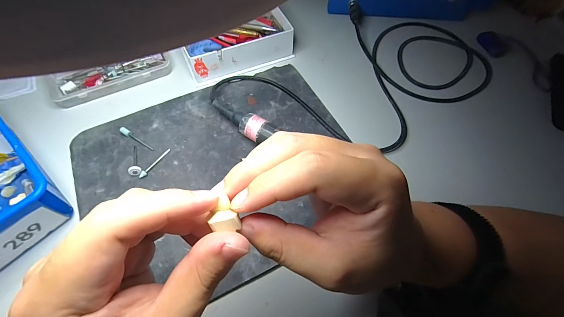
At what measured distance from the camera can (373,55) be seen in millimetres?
414

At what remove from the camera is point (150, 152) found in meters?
0.31

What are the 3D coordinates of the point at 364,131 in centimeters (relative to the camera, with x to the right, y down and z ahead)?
(10.2, -3.4, 33.8)

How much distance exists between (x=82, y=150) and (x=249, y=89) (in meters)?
0.21

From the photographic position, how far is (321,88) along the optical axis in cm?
39.3

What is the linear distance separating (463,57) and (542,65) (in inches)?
4.73

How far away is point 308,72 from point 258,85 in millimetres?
84

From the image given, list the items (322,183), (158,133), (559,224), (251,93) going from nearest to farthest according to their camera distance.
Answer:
(322,183) → (559,224) → (158,133) → (251,93)

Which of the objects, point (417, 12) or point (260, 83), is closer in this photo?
point (260, 83)

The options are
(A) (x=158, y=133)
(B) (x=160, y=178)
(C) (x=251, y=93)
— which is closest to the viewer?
(B) (x=160, y=178)

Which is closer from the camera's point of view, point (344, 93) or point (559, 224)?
point (559, 224)

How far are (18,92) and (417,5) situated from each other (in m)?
0.60

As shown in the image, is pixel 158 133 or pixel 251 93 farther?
pixel 251 93

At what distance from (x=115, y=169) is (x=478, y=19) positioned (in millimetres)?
612

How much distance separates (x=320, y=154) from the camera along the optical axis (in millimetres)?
127

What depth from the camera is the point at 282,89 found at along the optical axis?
0.37 meters

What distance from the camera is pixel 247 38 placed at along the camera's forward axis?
0.39m

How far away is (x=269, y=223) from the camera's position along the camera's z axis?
141mm

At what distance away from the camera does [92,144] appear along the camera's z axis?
1.044 ft

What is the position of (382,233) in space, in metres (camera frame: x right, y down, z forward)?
(0.050, 0.037, 0.136)

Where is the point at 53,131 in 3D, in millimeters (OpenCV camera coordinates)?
(-277, -32, 330)

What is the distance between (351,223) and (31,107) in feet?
1.39

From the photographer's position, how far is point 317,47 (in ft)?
1.37
